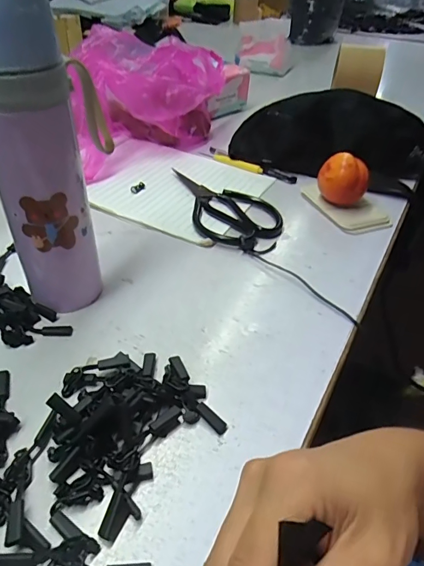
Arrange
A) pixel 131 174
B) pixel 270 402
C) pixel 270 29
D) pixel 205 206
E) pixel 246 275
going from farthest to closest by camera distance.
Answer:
pixel 270 29, pixel 131 174, pixel 205 206, pixel 246 275, pixel 270 402

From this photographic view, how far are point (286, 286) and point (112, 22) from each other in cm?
109.8

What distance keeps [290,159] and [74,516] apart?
1.599 feet

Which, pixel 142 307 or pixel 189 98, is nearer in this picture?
pixel 142 307

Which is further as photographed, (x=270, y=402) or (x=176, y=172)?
(x=176, y=172)

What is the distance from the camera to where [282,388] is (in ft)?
1.035

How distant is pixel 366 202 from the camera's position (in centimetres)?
52.1

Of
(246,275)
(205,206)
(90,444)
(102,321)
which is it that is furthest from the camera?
(205,206)

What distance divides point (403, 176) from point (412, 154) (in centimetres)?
2.9

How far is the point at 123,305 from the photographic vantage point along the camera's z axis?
37.3 cm

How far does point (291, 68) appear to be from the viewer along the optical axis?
1025mm

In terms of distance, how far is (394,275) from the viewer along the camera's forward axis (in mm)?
1988

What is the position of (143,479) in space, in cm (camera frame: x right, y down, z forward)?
(-4.3, 12.2, 25.9)

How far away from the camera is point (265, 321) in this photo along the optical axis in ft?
1.202

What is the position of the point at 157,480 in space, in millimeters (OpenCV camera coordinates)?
(-34, 123, 260)

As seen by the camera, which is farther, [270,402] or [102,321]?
[102,321]

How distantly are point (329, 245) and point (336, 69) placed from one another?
0.496m

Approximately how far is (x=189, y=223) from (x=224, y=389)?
0.216 meters

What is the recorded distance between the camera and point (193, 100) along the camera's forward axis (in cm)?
57.4

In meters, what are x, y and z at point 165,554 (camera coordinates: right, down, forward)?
(-0.026, 0.149, 0.230)

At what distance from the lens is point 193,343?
34.6 cm

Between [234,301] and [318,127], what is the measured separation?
318mm

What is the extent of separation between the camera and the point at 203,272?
1.362 feet
